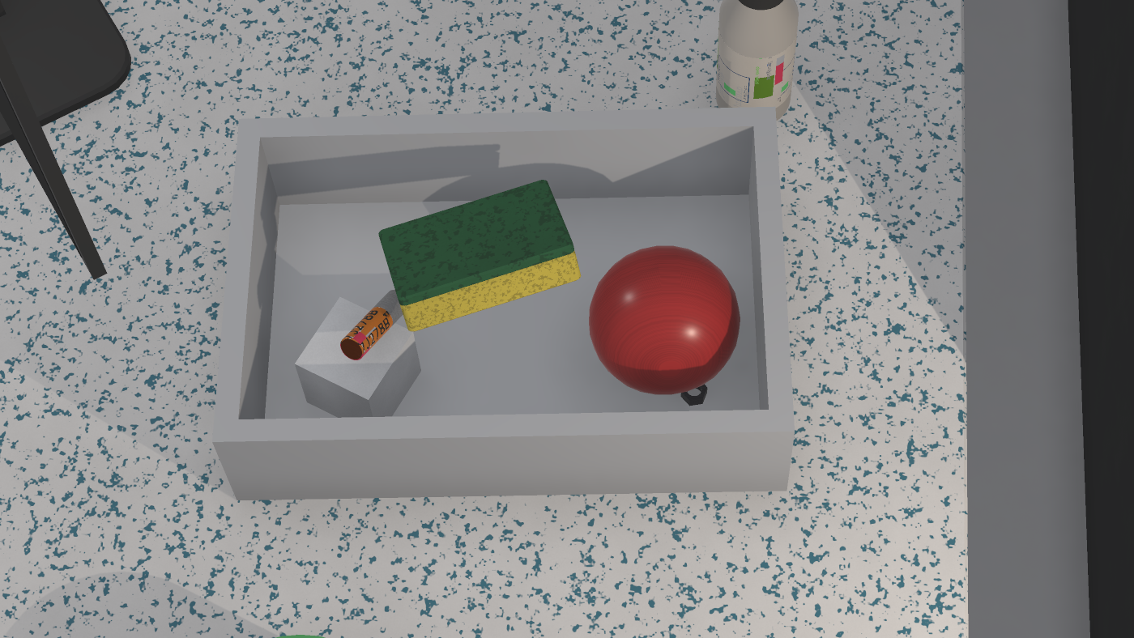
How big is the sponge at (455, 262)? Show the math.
Physical size: about 9.6 cm
Endpoints: (393, 282), (566, 227)
Apparent size = sqrt((566 - 393)^2 + (282 - 227)^2) = 182 px
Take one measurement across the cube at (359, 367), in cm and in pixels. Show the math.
Physical size: about 6.2 cm
Endpoints: (312, 337), (404, 396)
Apparent size = sqrt((404 - 312)^2 + (396 - 337)^2) = 109 px
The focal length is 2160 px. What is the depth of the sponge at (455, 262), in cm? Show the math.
Depth = focal length * physical size / apparent size = 2160 * 9.6 / 182 = 113.9 cm
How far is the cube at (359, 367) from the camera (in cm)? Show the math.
Depth = focal length * physical size / apparent size = 2160 * 6.2 / 109 = 122.9 cm
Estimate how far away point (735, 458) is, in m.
1.13
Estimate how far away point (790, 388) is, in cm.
111.7
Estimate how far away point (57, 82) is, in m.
1.30
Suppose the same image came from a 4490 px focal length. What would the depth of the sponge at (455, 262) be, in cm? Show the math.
Depth = focal length * physical size / apparent size = 4490 * 9.6 / 182 = 236.8 cm
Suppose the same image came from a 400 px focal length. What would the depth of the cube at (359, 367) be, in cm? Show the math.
Depth = focal length * physical size / apparent size = 400 * 6.2 / 109 = 22.8 cm
